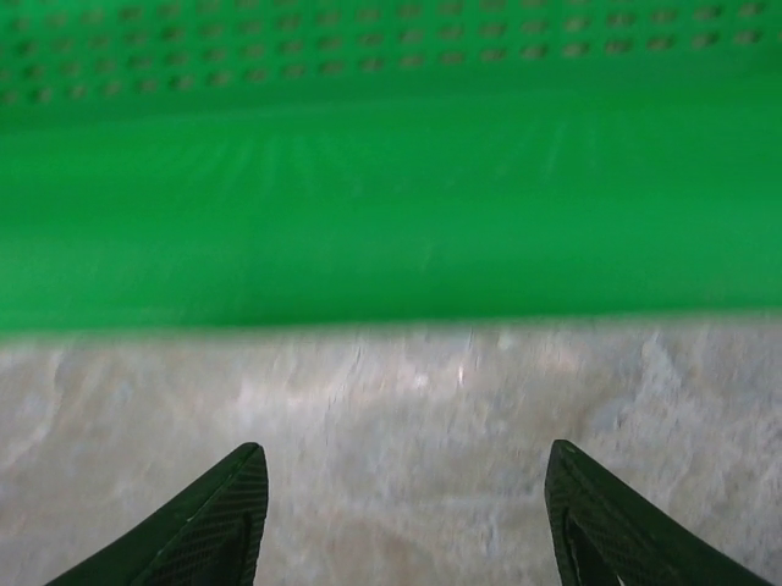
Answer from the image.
**How far forward, along the gripper's axis, is the basket seen at column 391, row 183 from the tips of the jaws?**
That'd be 8.0cm.

**Sideways and up-down adjustment to point the claw at the basket seen at column 391, row 183?**
The move is 0.4cm to the left and 3.8cm up.

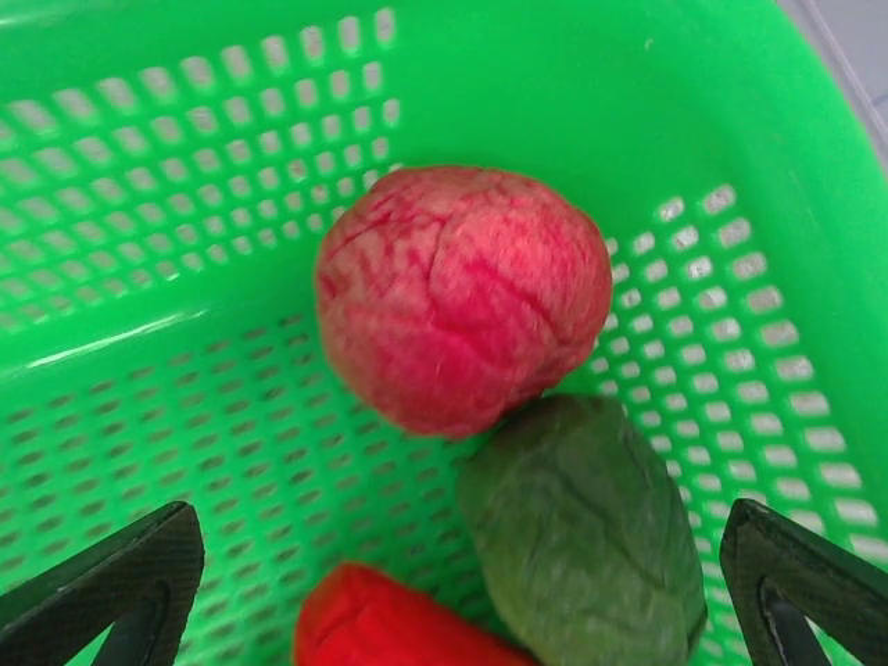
**How far forward, along the gripper's axis, is the basket seen at column 167, row 138 from the tips of the jaws?**
That'd be 4.5cm.

**Sideways and up-down adjustment to point the claw at the basket seen at column 167, row 138?**
The move is 6.0cm to the left and 6.1cm up.

